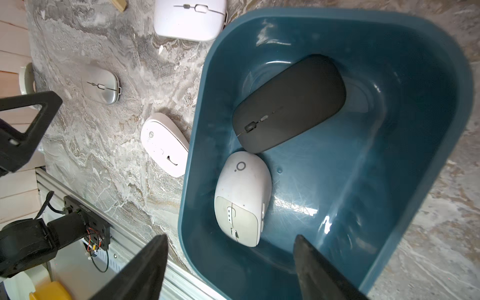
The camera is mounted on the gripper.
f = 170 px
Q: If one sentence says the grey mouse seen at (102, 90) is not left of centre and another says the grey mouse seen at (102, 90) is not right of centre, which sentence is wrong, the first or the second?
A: the first
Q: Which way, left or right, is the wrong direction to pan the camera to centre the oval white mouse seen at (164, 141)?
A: right
